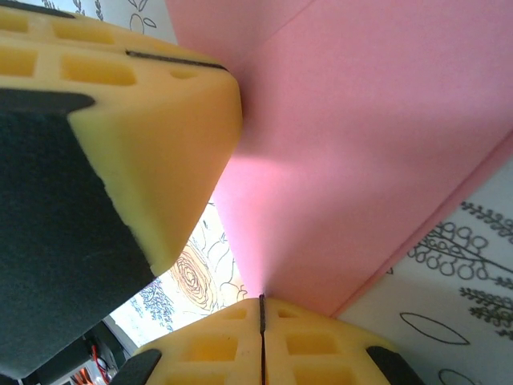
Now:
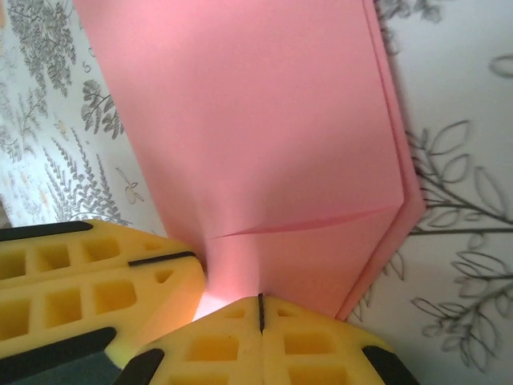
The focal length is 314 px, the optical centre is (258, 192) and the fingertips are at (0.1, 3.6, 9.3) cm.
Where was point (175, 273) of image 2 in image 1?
[200, 77]
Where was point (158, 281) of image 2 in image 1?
[174, 77]
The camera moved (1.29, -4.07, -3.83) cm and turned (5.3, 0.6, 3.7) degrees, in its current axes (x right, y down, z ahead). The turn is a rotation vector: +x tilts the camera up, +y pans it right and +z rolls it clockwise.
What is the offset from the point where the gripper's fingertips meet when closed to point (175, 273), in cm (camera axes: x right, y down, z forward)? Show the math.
Same point in image 1: (200, 77)
Lens distortion: small
Without the rotation = (200, 77) rotated by (-5.3, -0.6, -3.7) degrees = (192, 113)
Shift in y = 113 - 273 = -160 px
Pixels from centre = 113 - 192 = -79 px
Depth = (focal length * move down - pixels from centre * move ahead) / shift = (314 * (-4.07) - (-79) * (-3.83)) / (-160) = (-1277.98 - 302.57) / (-160) = -1580.55 / (-160) = 9.9 cm
Right of the camera = (x - centre x) * depth / focal length = (175 - 258) * 9.9 / 314 = -2.6 cm
Down from the camera = (y - centre y) * depth / focal length = (273 - 192) * 9.9 / 314 = 2.6 cm
From the fingertips = (right, down, depth) - fingertips = (-2.6, 2.6, 9.9) - (0.1, 3.6, 9.3) = (-2.7, -1.0, 0.6) cm
Would closing now pinch that exact spot? maybe
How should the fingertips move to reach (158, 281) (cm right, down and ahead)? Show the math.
Same point in image 1: (174, 77)
Lens distortion: small
Without the rotation = (174, 77) rotated by (-5.3, -0.6, -3.7) degrees = (167, 114)
Shift in y = 114 - 281 = -167 px
Pixels from centre = 114 - 192 = -78 px
Depth = (focal length * move down - pixels from centre * move ahead) / shift = (314 * (-4.07) - (-78) * (-3.83)) / (-167) = (-1277.98 - 298.74) / (-167) = -1576.72 / (-167) = 9.4 cm
Right of the camera = (x - centre x) * depth / focal length = (158 - 258) * 9.4 / 314 = -3.0 cm
Down from the camera = (y - centre y) * depth / focal length = (281 - 192) * 9.4 / 314 = 2.7 cm
From the fingertips = (right, down, depth) - fingertips = (-3.0, 2.7, 9.4) - (0.1, 3.6, 9.3) = (-3.1, -0.9, 0.1) cm
Would closing now pinch that exact spot? maybe
